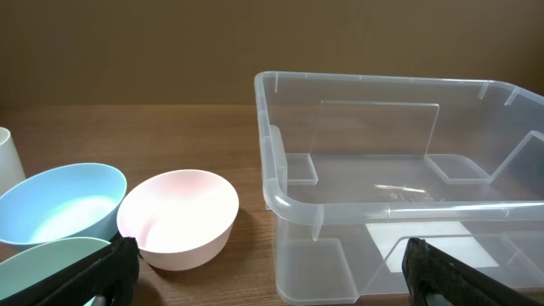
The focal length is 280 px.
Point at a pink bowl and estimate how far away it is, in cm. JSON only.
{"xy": [178, 209], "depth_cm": 33.0}
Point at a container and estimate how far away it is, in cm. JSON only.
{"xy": [401, 156], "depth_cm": 46.2}
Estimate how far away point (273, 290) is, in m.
0.259
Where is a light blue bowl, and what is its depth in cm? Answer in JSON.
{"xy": [61, 204], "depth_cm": 32.7}
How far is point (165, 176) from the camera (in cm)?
31.9
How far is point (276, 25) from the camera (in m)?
0.535
